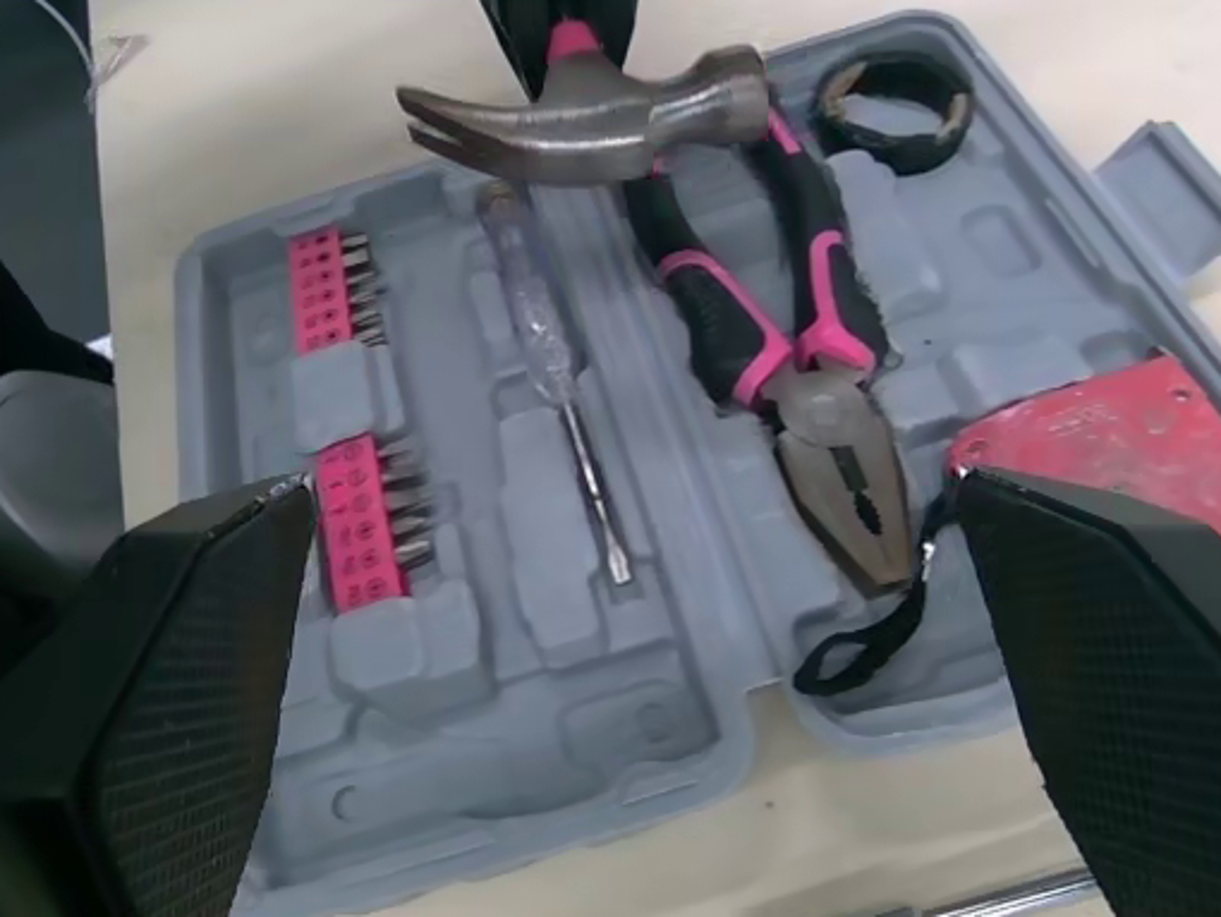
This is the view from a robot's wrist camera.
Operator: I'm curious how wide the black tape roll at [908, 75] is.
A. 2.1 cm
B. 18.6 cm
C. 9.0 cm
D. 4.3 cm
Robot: D
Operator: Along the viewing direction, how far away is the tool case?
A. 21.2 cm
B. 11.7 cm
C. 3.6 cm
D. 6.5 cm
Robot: A
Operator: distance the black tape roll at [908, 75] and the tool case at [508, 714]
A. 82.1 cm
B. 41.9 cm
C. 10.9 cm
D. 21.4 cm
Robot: D
